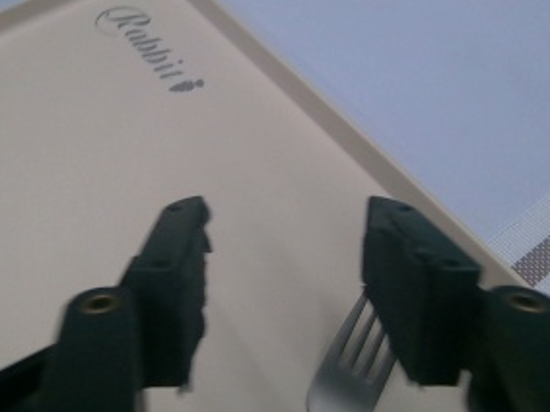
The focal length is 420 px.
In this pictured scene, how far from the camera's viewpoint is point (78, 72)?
249mm

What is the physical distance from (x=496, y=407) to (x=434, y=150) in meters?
0.178

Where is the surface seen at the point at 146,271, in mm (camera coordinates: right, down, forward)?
(-22, 11, 71)

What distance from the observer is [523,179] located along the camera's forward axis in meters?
0.216

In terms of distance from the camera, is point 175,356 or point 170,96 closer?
point 175,356

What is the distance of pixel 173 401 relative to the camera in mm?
161

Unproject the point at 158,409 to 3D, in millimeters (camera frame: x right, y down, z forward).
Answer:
(-45, 78, 160)

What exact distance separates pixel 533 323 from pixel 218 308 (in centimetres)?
13.2

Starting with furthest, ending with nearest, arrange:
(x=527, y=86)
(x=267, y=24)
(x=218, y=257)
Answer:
(x=267, y=24) → (x=527, y=86) → (x=218, y=257)

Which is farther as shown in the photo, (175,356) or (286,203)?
(286,203)

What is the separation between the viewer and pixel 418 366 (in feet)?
0.254

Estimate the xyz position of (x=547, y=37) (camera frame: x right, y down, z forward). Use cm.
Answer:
(16.6, -10.3, 26.8)

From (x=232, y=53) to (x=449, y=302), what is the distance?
0.219 meters

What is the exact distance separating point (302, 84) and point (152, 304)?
18.0 centimetres

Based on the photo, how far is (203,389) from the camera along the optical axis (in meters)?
0.164

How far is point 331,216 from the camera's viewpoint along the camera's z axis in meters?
0.201

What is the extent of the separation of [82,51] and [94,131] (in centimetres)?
6.8

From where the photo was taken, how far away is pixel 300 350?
171mm

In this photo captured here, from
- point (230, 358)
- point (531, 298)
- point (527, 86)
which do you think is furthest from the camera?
point (527, 86)

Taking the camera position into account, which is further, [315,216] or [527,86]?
[527,86]

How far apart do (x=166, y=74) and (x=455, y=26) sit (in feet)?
0.604

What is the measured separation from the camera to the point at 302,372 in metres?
0.167

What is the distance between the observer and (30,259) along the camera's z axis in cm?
18.9
